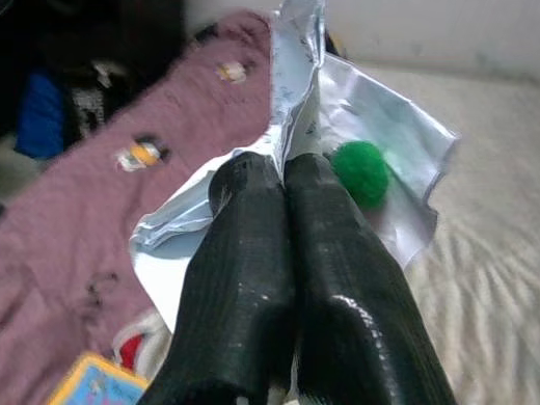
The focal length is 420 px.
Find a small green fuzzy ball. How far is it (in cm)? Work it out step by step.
Position in the image: (357, 161)
Edge pixels: (345, 144), (383, 201)
Span in the image = √((383 - 345)² + (201 - 144)²) = 69 px
Real span ≈ 1.9 cm
Distance from the camera = focal length × real span / span in the image = 420 × 1.9 / 69 = 11.6 cm
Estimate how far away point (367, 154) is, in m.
0.12
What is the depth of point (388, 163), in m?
0.12
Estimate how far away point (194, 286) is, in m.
0.06
